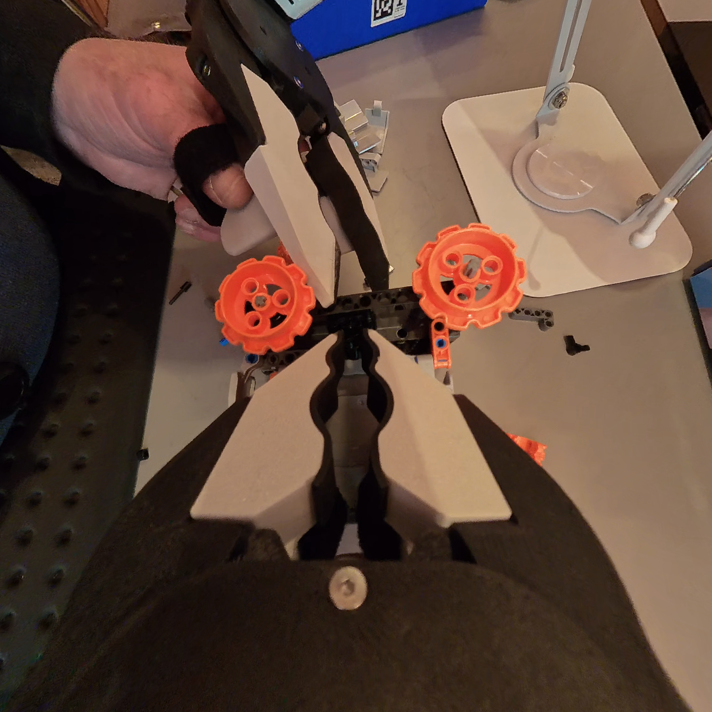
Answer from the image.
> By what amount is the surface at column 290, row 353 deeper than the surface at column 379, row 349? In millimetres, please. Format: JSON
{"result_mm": 32}
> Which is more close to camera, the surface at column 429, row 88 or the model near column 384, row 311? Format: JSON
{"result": "model near column 384, row 311"}
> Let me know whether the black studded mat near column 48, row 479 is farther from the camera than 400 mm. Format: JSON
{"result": false}
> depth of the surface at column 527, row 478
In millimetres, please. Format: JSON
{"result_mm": 71}
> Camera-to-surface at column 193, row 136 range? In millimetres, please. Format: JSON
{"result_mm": 145}
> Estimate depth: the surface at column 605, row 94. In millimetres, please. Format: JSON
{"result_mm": 345}
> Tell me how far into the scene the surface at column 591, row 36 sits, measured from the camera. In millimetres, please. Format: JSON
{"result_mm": 372}
